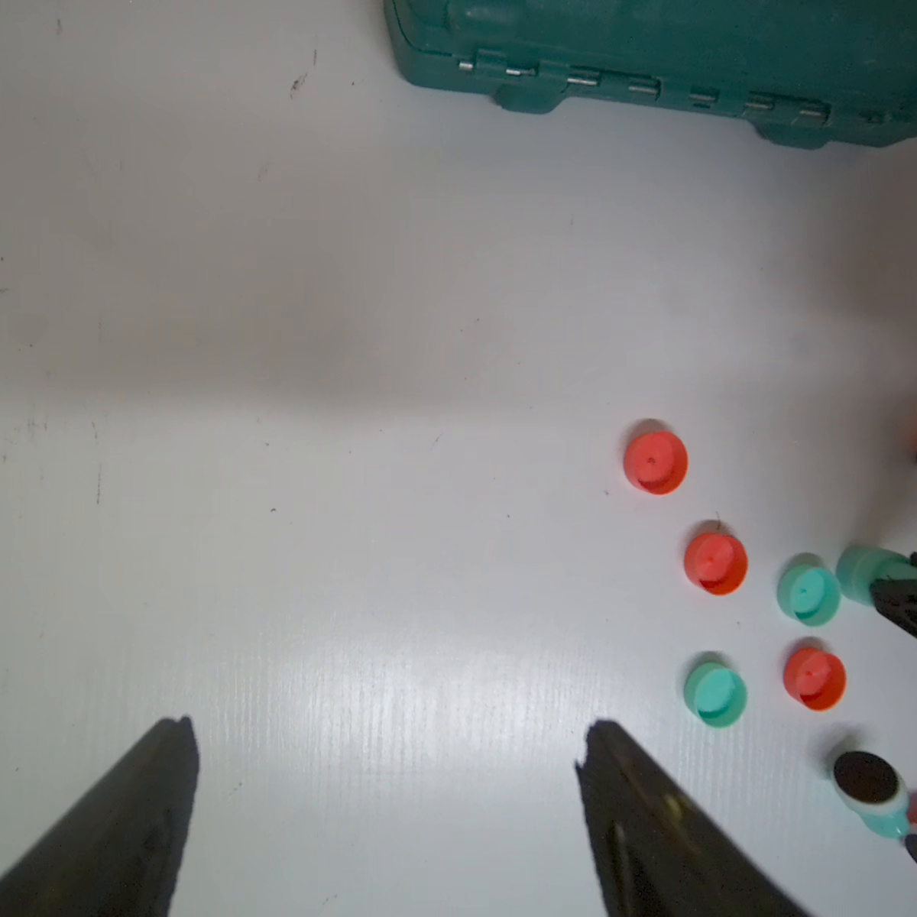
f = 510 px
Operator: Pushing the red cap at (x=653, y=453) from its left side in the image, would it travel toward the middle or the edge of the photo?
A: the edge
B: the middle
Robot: A
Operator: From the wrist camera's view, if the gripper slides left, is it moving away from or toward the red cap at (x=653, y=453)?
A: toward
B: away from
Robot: B
